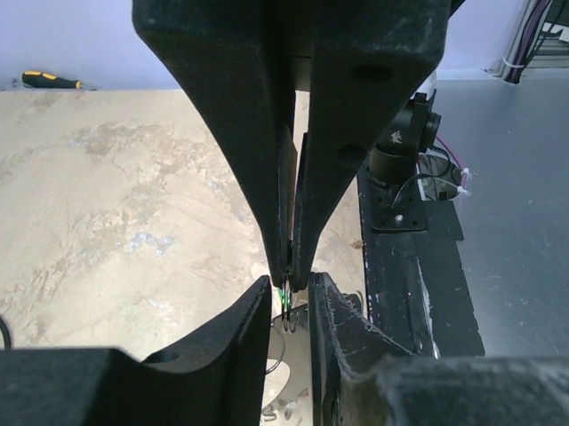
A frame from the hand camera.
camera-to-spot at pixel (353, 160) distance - 9.7 centimetres
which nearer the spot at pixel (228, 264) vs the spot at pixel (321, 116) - the spot at pixel (321, 116)
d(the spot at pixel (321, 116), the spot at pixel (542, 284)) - 44.4 centimetres
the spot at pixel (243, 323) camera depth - 9.5 centimetres
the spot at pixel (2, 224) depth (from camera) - 53.3 centimetres
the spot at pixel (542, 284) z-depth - 40.6 centimetres
